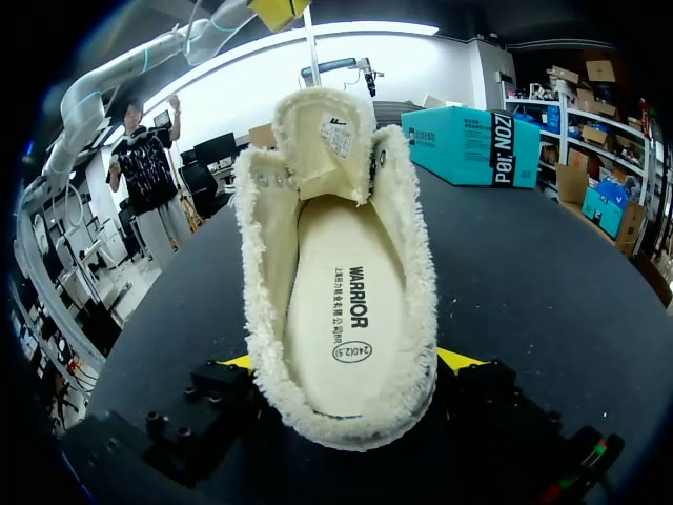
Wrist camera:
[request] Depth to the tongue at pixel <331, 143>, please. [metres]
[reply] 0.13
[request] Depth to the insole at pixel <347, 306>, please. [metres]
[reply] 0.11
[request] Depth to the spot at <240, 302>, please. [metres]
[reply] 0.16
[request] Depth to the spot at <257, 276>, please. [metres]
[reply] 0.09
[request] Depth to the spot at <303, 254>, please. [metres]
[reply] 0.14
